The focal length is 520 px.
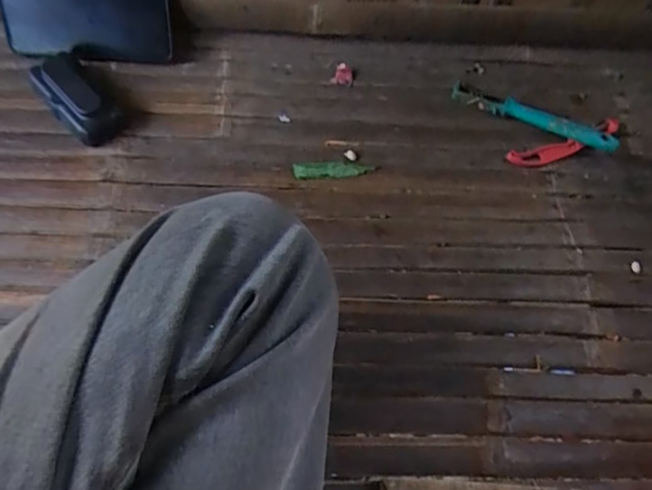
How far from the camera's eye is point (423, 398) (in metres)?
0.416

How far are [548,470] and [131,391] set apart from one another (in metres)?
0.322

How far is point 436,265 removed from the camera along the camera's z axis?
468 mm

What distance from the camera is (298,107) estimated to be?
20.91 inches

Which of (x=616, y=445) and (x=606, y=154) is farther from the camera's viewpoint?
(x=606, y=154)

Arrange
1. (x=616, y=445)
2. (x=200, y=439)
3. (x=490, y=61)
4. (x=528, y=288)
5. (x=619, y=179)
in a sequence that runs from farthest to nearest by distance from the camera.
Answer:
(x=490, y=61), (x=619, y=179), (x=528, y=288), (x=616, y=445), (x=200, y=439)

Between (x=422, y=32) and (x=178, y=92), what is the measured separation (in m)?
0.269

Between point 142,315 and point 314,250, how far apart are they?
100 mm

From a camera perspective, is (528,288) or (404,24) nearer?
(528,288)

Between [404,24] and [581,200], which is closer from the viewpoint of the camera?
[581,200]

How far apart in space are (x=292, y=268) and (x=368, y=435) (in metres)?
0.186

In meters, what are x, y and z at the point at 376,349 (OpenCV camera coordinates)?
(0.042, 0.086, 0.429)

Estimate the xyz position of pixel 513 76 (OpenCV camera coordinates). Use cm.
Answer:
(20.8, -18.7, 57.6)

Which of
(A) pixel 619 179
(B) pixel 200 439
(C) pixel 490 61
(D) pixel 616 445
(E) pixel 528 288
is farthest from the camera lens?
(C) pixel 490 61

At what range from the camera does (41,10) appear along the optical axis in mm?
555

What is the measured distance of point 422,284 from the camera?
0.459 m

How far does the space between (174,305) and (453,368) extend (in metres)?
0.259

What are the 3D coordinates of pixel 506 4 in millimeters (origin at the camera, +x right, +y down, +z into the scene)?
(188, -251, 540)

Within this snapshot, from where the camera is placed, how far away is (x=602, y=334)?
0.449 metres

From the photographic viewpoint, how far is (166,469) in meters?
0.244

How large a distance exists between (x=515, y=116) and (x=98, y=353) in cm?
45.5

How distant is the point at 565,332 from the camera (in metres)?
0.448

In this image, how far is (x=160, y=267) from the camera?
27.0 centimetres
